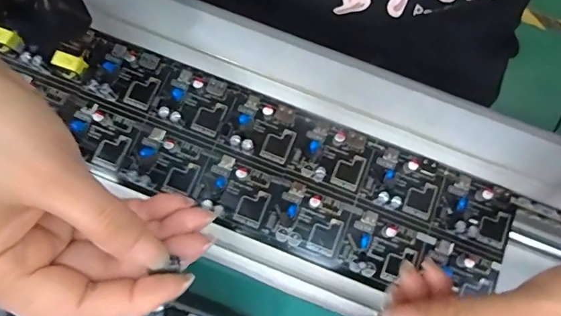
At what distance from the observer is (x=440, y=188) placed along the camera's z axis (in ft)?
0.927

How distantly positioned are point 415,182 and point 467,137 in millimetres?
46

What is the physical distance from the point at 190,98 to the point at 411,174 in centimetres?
16.3

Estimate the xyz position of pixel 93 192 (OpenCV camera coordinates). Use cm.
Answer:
(-7.3, 1.3, 16.8)

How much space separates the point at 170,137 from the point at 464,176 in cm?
20.4

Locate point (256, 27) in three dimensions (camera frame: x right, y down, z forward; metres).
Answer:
(-0.017, -0.095, 0.302)

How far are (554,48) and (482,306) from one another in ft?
3.810

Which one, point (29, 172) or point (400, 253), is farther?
point (400, 253)

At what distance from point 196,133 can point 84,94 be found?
0.084 metres

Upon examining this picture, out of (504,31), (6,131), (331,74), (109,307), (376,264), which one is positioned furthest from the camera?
(504,31)

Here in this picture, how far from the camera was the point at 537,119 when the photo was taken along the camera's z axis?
1.071 m

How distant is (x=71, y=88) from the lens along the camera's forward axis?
0.971ft

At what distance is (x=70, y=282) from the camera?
17.3cm

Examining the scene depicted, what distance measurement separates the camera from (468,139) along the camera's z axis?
0.911 ft

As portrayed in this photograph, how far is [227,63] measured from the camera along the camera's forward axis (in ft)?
1.005

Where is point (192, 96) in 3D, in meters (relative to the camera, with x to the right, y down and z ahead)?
(-0.062, -0.043, 0.296)

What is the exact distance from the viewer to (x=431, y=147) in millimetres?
282

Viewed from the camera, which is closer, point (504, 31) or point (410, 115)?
point (410, 115)

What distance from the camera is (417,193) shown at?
0.284 metres

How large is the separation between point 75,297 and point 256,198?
13.4cm

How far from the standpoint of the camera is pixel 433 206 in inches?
11.04

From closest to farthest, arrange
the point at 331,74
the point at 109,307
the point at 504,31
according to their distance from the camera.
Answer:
the point at 109,307
the point at 331,74
the point at 504,31

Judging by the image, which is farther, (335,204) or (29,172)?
(335,204)
